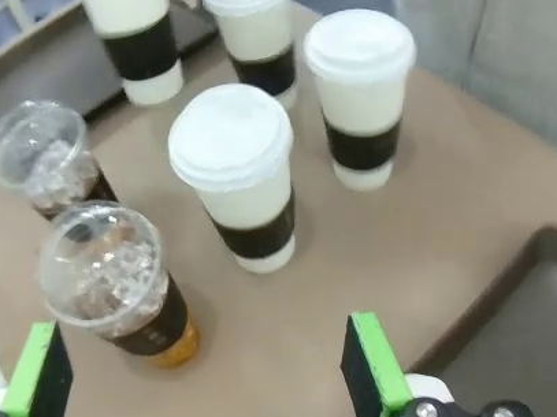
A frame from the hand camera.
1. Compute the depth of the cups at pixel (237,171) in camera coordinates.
12.9 inches.
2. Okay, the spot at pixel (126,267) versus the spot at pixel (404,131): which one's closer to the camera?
The spot at pixel (126,267).
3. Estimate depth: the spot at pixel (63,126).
15.2 inches.
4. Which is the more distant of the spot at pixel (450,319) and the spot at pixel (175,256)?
The spot at pixel (175,256).
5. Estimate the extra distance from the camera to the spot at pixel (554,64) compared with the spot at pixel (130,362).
2.7 inches.
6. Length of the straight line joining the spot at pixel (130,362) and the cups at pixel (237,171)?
8.8 inches.
